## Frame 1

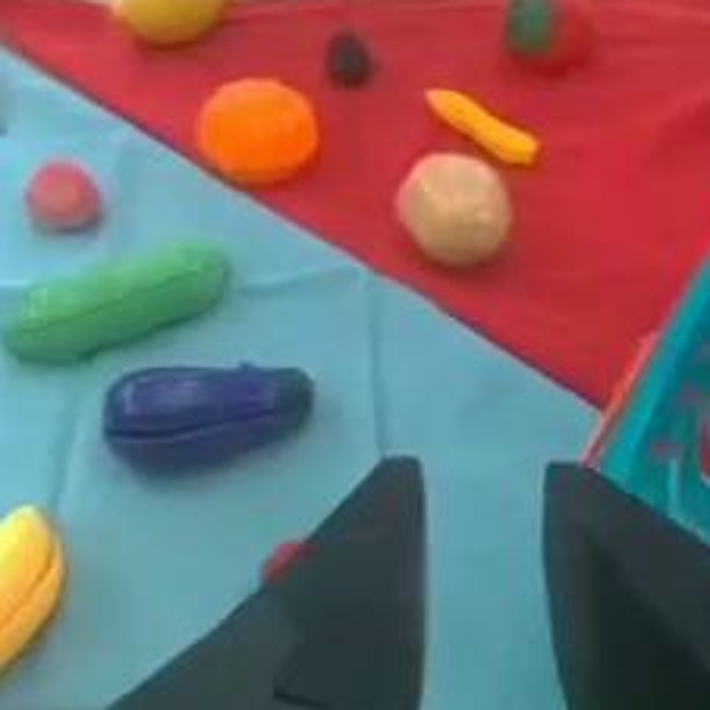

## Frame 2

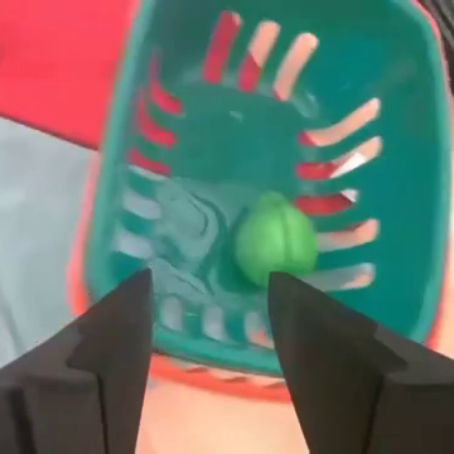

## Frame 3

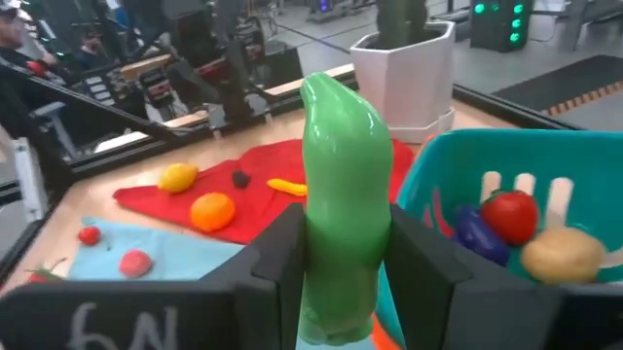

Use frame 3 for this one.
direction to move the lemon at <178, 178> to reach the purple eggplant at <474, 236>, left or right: right
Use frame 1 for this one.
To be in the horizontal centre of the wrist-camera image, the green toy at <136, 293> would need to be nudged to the right.
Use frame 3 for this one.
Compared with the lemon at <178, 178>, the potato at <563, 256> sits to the right in the photo.
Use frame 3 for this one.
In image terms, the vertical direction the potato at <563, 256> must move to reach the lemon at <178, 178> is up.
